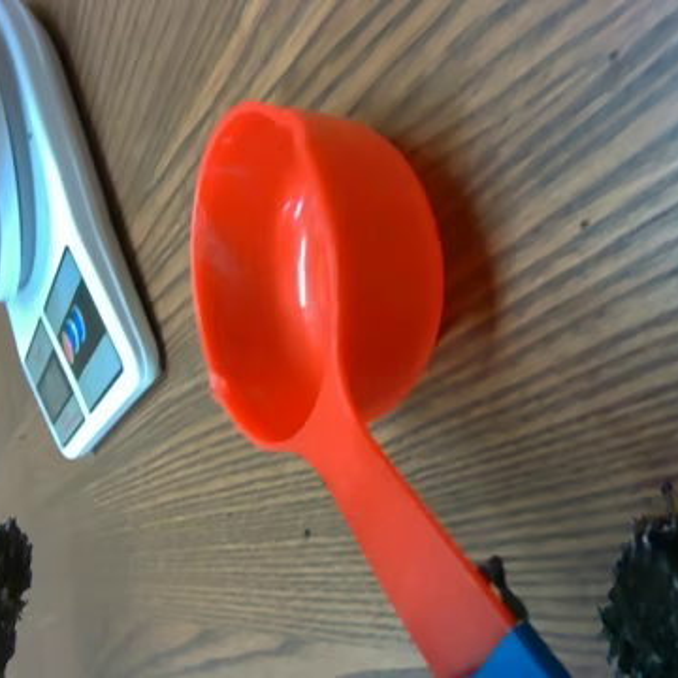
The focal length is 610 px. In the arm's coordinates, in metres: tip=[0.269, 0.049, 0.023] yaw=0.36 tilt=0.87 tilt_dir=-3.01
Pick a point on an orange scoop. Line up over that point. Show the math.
Orange scoop: pixel (287, 242)
Spot straight below the gripper: (486, 479)
Error right in the picture ~ -0.039 m
Error up in the picture ~ 0.045 m
Picture right, in the arm's axes = (cos(yaw), sin(yaw)) = (cos(0.36), sin(0.36)) = (0.936, 0.352)
Picture up, in the arm's axes = (-sin(yaw), cos(yaw)) = (-0.352, 0.936)
Move = error right * picture right + error up * picture up = -0.039 * (0.936, 0.352) + 0.045 * (-0.352, 0.936) = (-0.052, 0.028) m
New position = tip + move = (0.269, 0.049) + (-0.052, 0.028) = (0.217, 0.077) m
Distance to move = sqrt((-0.052)**2 + 0.028**2) = 0.059 m
Lined up already (within 0.02 m)? 0.059 >= 0.02, so no
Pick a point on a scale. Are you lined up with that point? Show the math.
Scale: pixel (64, 292)
Spot straight below the gripper: (486, 479)
Error right in the picture ~ -0.202 m
Error up in the picture ~ 0.010 m
Picture right, in the arm's axes = (cos(yaw), sin(yaw)) = (cos(0.36), sin(0.36)) = (0.936, 0.352)
Picture up, in the arm's axes = (-sin(yaw), cos(yaw)) = (-0.352, 0.936)
Move = error right * picture right + error up * picture up = -0.202 * (0.936, 0.352) + 0.010 * (-0.352, 0.936) = (-0.193, -0.062) m
New position = tip + move = (0.269, 0.049) + (-0.193, -0.062) = (0.076, -0.013) m
Distance to move = sqrt((-0.193)**2 + (-0.062)**2) = 0.203 m
Lined up (within 0.02 m)? 0.203 >= 0.02, so no
